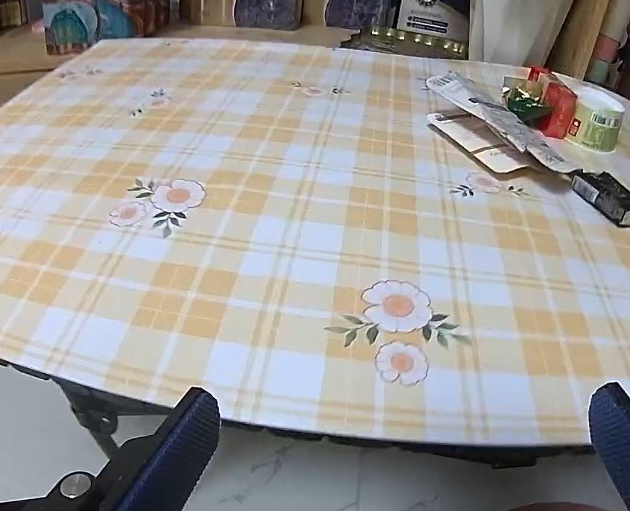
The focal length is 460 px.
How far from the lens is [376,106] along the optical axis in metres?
0.46

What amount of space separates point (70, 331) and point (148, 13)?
2.331 feet

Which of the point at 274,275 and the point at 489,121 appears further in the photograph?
the point at 489,121

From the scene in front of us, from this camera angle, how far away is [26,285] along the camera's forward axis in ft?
0.80

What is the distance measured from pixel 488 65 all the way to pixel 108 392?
2.127 ft

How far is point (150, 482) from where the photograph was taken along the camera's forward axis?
0.252ft

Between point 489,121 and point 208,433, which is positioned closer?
point 208,433

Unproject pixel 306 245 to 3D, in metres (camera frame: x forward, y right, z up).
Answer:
(0.286, -0.006, 0.006)

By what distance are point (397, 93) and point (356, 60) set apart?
116mm

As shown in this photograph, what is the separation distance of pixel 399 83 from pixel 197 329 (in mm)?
409

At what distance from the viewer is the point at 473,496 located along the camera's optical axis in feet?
2.03

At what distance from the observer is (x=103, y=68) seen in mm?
526

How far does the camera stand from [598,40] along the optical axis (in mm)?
577

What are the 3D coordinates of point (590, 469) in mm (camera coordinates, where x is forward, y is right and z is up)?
(632, 464, -383)

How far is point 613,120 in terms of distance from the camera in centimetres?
41.5

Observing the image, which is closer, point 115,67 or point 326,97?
point 326,97

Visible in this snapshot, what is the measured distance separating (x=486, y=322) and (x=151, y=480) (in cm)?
21.0

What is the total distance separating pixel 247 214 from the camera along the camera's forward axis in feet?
1.00

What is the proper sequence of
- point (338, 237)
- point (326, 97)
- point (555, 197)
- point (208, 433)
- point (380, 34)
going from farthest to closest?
point (380, 34) → point (326, 97) → point (555, 197) → point (338, 237) → point (208, 433)

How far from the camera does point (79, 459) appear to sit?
2.068 feet

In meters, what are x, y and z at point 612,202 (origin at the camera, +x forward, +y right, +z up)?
(0.321, 0.244, 0.045)

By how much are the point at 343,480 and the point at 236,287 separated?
1.686ft

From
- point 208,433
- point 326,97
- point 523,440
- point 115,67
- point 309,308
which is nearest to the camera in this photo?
point 208,433
